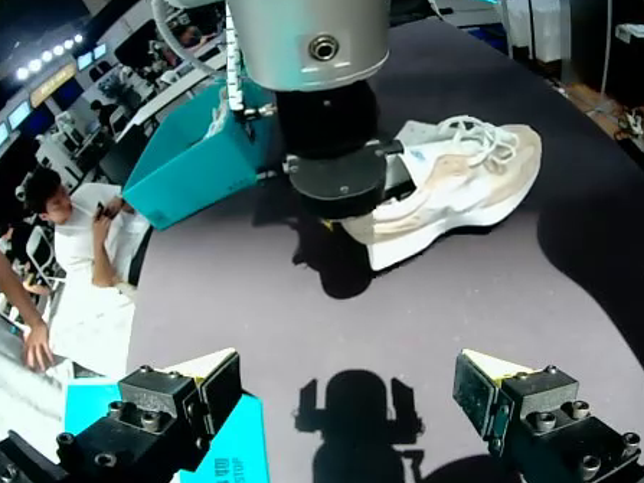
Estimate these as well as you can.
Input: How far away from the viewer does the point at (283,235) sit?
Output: 19.1 inches
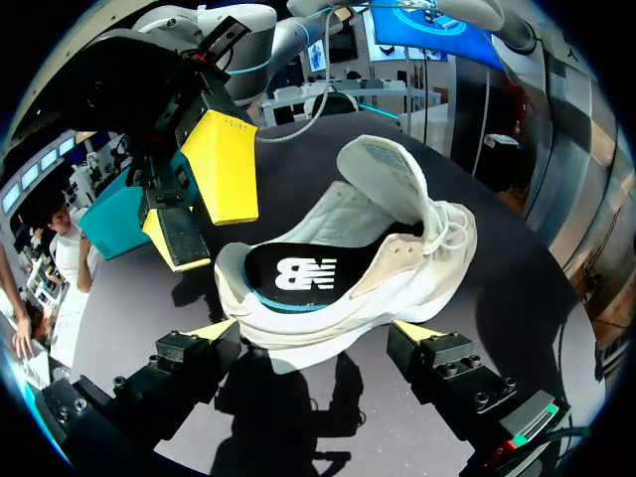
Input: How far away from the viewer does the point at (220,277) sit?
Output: 4.5 inches
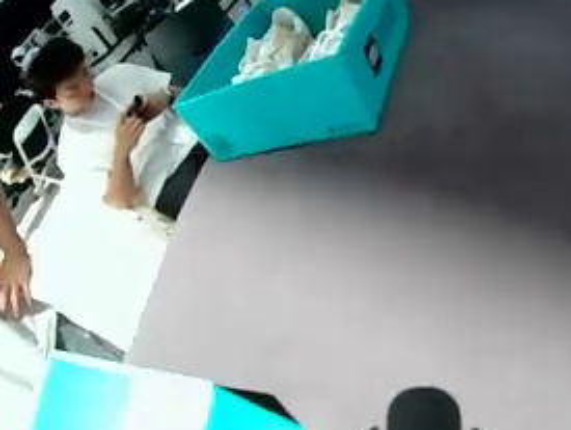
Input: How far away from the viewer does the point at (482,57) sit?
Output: 24.4 inches
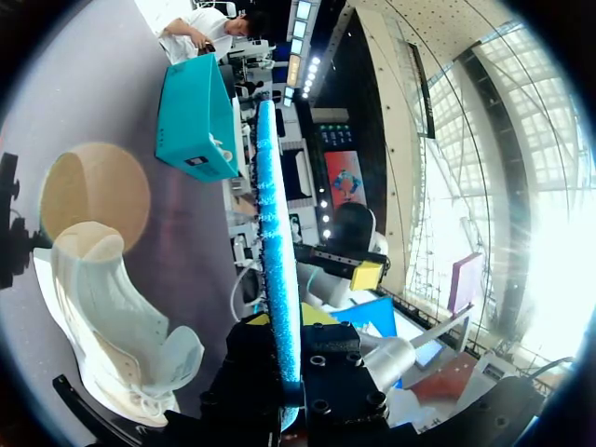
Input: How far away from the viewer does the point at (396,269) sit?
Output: 236.0 inches
